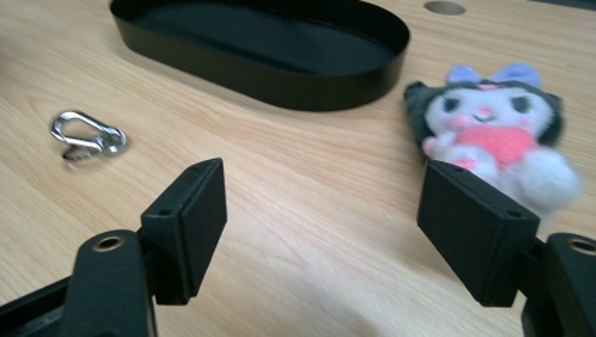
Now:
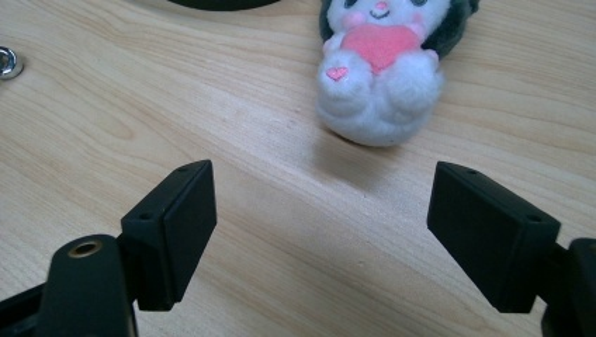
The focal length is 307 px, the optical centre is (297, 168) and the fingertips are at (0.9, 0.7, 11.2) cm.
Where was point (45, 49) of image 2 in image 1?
[148, 133]
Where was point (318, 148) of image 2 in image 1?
[411, 238]
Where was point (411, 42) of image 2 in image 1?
[531, 142]
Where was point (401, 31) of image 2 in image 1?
[519, 132]
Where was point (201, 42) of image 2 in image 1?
[291, 136]
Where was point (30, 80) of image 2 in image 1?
[131, 158]
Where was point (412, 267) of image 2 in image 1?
out of view
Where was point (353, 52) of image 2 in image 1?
[476, 147]
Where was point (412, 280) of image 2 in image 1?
out of view
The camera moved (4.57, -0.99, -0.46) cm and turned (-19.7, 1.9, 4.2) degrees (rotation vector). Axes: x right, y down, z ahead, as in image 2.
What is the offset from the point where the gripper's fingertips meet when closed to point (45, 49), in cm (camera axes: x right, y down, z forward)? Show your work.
Match in image 1: (148, 133)
Lens distortion: small
Without the rotation = (148, 133) rotated by (19.7, -1.9, -4.2) degrees = (113, 29)
Disparity in x = 113 - 45 = 68 px
Pixels from centre = 113 - 297 = -184 px
Depth = (focal length * move right - pixels from centre * move ahead) / disparity = (307 * 4.57 - (-184) * (-0.46)) / 68 = (1402.99 - 84.64) / 68 = 1318.35 / 68 = 19.4 cm
Right of the camera ≈ -16.1 cm
Down from the camera ≈ -7.6 cm
From the fingertips = (right, down, depth) - fingertips = (-16.1, -7.6, 19.4) - (0.9, 0.7, 11.2) = (-17.0, -8.3, 8.2) cm
Would closing now pinch that exact spot? no
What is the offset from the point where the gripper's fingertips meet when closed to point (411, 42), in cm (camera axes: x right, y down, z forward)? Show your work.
Match in image 1: (531, 142)
Lens distortion: small
Without the rotation = (531, 142) rotated by (19.7, -1.9, -4.2) degrees = (532, 11)
Disparity in x = 532 - 411 = 121 px
Pixels from centre = 532 - 297 = 235 px
Depth = (focal length * move right - pixels from centre * move ahead) / disparity = (307 * 4.57 - 235 * (-0.46)) / 121 = (1402.99 - (-108.1)) / 121 = 1511.09 / 121 = 12.5 cm
Right of the camera = (x - centre x) * depth / focal length = (411 - 297) * 12.5 / 307 = 4.6 cm
Down from the camera = (y - centre y) * depth / focal length = (42 - 168) * 12.5 / 307 = -5.1 cm
From the fingertips = (right, down, depth) - fingertips = (4.6, -5.1, 12.5) - (0.9, 0.7, 11.2) = (3.7, -5.8, 1.3) cm
Would closing now pinch that exact spot? no
